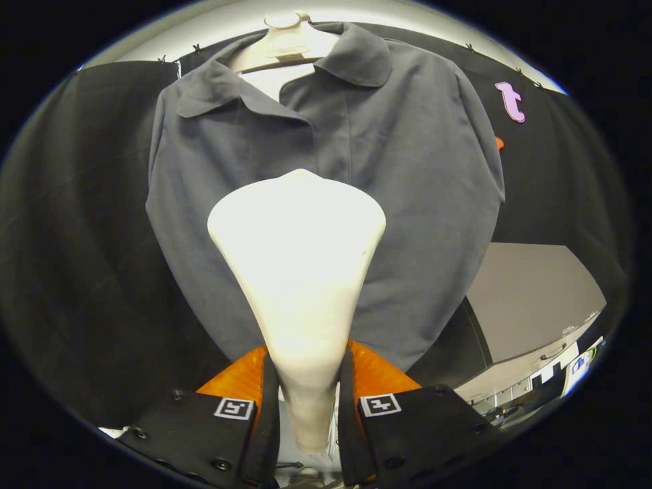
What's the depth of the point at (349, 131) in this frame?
roughly 17.3 centimeters
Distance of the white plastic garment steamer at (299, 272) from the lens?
roughly 10.5 centimeters
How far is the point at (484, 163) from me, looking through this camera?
roughly 16.6 centimeters
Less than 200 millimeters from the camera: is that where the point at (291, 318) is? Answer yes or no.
yes
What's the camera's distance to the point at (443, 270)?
roughly 22.9 centimeters
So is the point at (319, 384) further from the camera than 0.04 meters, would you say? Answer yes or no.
yes
